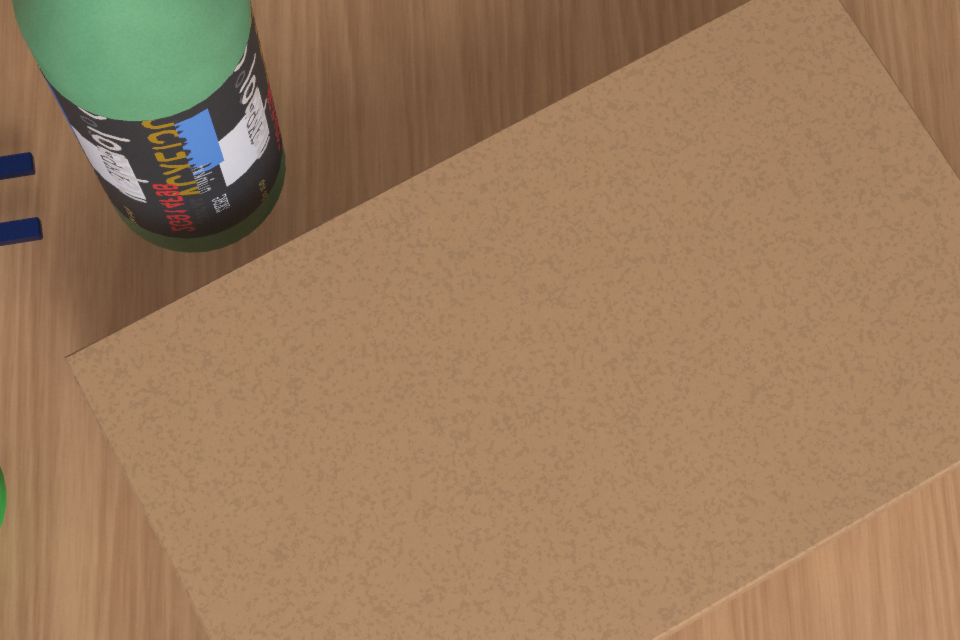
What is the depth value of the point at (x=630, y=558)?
49.2 centimetres
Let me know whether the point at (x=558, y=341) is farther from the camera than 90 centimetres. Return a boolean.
false
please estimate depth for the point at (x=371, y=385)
50.4 centimetres
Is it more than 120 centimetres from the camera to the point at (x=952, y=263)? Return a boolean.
false
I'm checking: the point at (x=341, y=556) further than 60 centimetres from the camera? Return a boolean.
false
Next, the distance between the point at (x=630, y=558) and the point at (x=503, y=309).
8.0 centimetres
